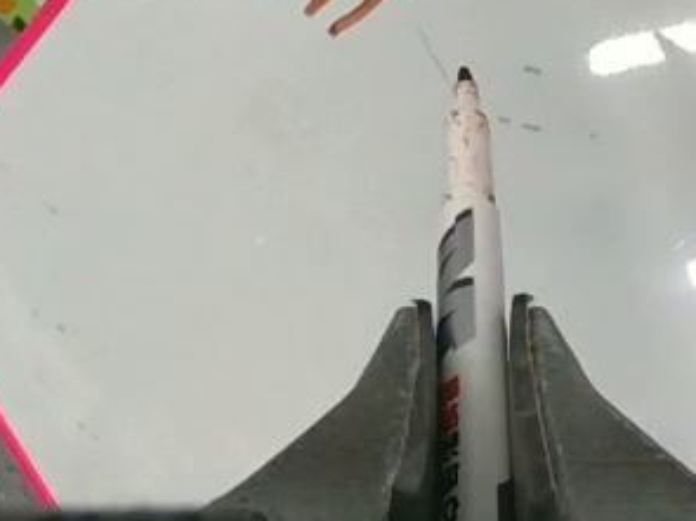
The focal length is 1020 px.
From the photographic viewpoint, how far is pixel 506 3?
233 millimetres

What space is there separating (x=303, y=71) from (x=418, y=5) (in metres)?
0.039

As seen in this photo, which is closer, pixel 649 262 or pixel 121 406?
pixel 649 262

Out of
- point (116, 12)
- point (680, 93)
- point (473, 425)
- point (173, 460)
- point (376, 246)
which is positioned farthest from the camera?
point (173, 460)

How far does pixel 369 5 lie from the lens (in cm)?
25.4

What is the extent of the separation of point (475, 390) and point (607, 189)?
5.26 inches

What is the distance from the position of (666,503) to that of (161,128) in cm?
24.5

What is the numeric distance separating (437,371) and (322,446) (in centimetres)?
2.4

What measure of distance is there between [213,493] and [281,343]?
62 millimetres

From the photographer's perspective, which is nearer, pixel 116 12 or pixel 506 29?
pixel 506 29

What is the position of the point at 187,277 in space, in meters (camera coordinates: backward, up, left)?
(-0.309, -0.004, 0.046)

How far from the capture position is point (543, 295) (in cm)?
24.5

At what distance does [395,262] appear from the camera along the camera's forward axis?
267mm

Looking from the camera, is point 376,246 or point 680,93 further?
point 376,246

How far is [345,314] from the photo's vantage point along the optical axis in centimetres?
28.0

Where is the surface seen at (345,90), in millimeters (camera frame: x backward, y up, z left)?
(-264, 44, 0)

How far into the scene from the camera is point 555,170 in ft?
0.775

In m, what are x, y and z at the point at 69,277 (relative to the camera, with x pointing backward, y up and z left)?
(-0.338, -0.005, 0.086)

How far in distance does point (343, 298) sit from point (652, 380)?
0.285ft

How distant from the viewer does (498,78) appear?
0.239m

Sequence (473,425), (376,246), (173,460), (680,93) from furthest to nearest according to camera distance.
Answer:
(173,460), (376,246), (680,93), (473,425)

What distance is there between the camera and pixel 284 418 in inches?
11.91

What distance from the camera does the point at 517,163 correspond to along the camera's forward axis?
0.241 metres
